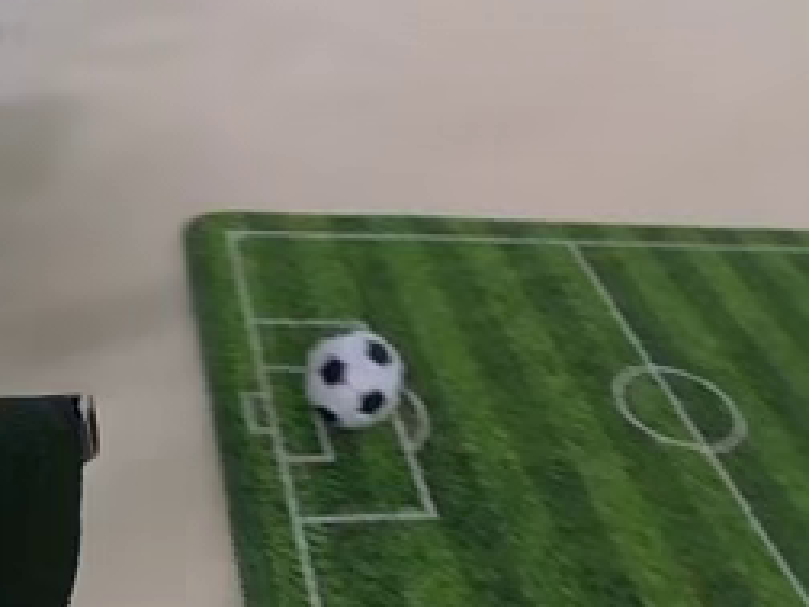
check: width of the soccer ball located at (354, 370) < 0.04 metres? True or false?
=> true
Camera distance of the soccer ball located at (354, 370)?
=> around 0.296 metres
